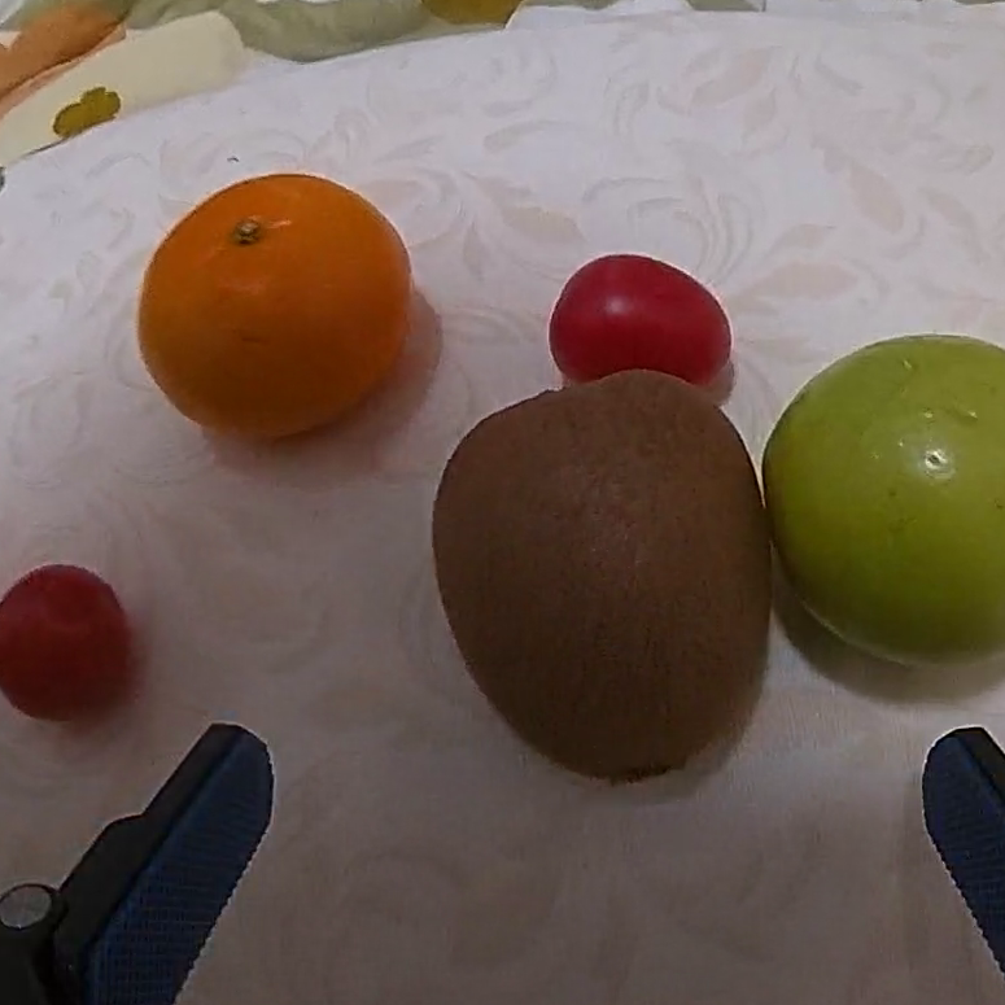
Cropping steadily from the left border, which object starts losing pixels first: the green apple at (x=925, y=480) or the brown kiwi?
The brown kiwi.
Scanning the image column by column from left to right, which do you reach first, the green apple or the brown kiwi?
The brown kiwi.
